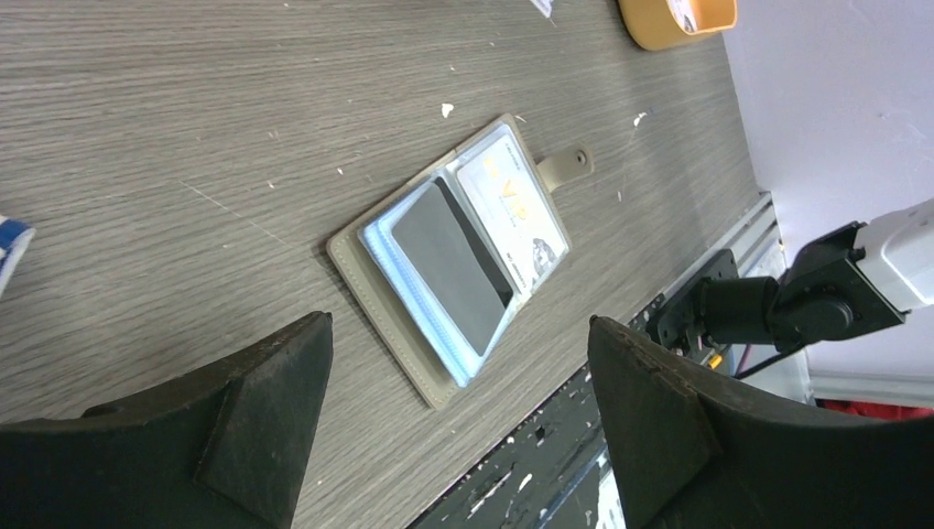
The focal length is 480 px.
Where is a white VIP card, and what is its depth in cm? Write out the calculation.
Position in the image: (495, 176)
Opposite edges: (481, 151), (547, 273)
Size in pixels = sqrt((547 - 481)**2 + (273 - 151)**2) = 139 px
Real size ~ 8.8 cm
Distance = focal length * real size / size in pixels = 480 * 8.8 / 139 = 30.4 cm
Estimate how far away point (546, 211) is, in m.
0.31
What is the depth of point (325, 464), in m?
0.21
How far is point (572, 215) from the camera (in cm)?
34.7
